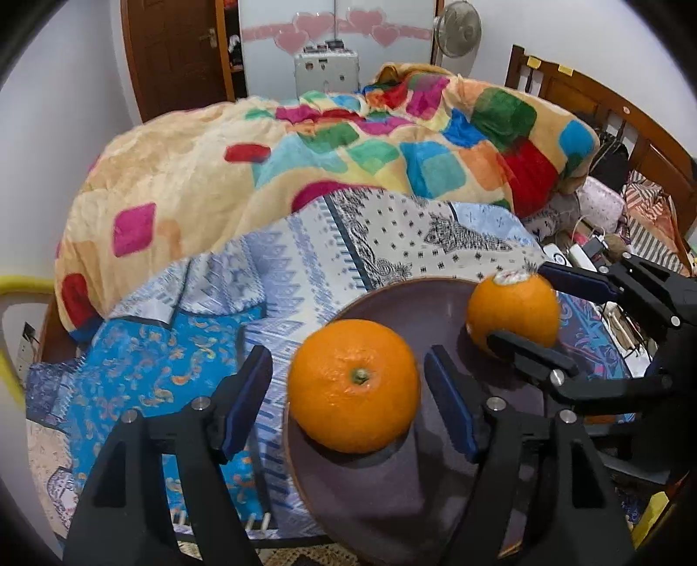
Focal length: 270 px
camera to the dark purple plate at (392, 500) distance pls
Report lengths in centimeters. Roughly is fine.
11 centimeters.
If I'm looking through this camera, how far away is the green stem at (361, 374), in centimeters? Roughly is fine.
That's 11 centimeters.
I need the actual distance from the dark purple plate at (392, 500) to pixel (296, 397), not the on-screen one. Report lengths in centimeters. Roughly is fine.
About 8 centimeters, straight-line.
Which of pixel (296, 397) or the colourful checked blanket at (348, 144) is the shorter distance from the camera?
Pixel (296, 397) is nearer.
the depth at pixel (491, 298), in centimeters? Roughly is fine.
That's 13 centimeters.
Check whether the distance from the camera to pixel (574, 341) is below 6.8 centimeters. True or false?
false
